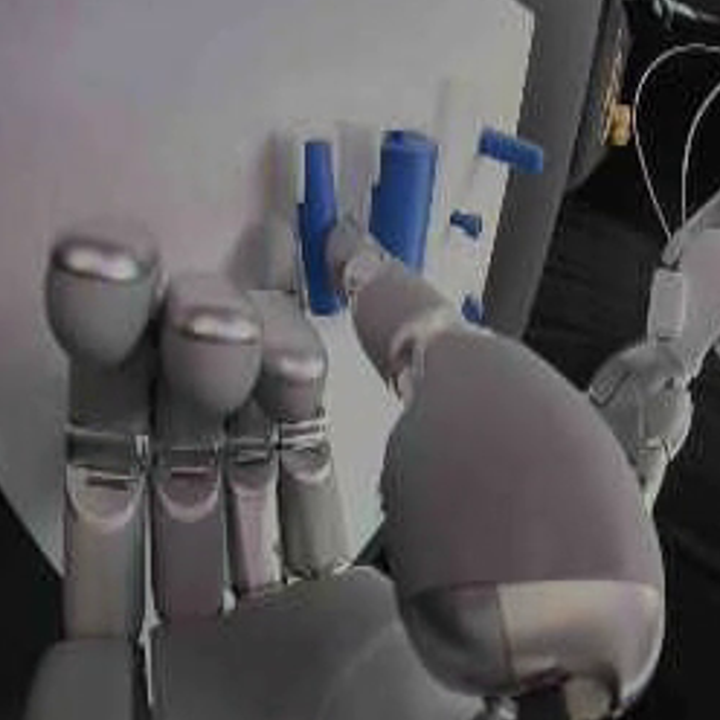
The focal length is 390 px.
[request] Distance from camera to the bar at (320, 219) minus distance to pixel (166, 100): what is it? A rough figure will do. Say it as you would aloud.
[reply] Forty-two millimetres
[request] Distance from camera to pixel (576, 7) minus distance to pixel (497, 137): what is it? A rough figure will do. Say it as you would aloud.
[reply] One hundred thirty-eight millimetres
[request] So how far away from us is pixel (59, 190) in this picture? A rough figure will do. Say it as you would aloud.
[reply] Seventy-four millimetres
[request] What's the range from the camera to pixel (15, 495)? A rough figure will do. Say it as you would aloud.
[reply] Eighty-six millimetres
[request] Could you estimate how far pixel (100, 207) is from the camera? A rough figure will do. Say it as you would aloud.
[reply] Eighty-five millimetres
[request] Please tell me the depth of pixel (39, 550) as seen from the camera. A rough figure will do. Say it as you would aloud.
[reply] One hundred millimetres
